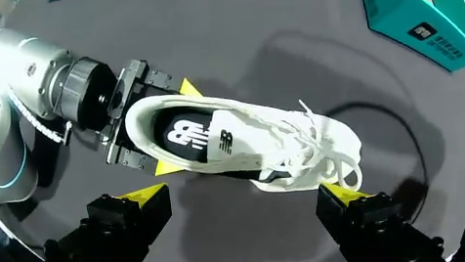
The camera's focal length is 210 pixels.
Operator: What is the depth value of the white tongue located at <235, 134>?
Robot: 7.6 inches
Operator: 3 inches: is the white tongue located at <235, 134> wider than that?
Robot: No
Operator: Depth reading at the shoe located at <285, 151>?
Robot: 8.0 inches
